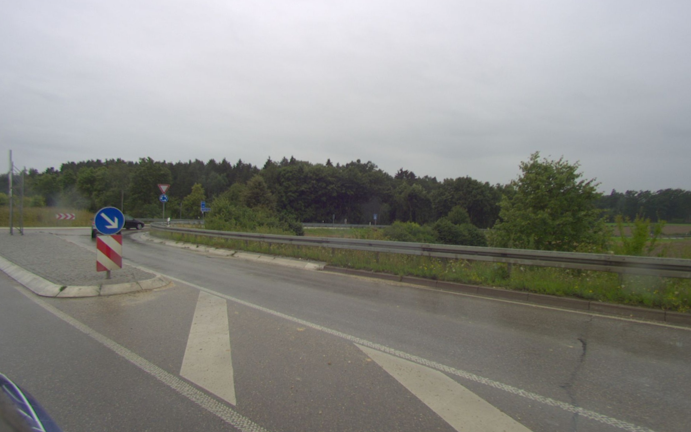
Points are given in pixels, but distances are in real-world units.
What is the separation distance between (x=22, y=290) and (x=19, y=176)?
799 inches

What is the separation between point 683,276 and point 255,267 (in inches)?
416

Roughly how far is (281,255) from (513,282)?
8.99 metres

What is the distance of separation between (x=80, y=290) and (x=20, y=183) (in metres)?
23.4

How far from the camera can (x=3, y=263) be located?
1196 centimetres

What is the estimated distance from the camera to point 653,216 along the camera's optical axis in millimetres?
9081

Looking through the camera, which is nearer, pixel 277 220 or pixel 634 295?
pixel 634 295

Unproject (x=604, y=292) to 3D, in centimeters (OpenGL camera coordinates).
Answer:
(454, -130, -698)

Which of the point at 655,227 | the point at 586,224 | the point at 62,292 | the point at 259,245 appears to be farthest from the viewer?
the point at 259,245

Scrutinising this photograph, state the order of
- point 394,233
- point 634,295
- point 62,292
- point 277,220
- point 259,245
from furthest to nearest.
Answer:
point 394,233, point 277,220, point 259,245, point 62,292, point 634,295

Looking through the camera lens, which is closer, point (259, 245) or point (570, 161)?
point (570, 161)

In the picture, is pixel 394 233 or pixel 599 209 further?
pixel 394 233

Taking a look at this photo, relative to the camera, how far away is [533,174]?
12859 millimetres

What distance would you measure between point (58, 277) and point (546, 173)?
14.0 m

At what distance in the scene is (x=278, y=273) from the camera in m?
11.1

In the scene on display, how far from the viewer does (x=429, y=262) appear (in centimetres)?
1015

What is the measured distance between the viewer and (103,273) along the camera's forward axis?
9649 mm

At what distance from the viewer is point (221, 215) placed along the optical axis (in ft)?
102

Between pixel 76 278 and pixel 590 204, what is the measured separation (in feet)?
47.7

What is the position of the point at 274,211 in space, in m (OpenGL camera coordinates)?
(-8.31, 0.53, -45.62)

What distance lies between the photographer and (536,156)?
12.8m

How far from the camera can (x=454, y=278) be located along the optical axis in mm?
8876

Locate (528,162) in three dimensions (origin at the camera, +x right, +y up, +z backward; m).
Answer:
(6.06, 1.73, -13.11)
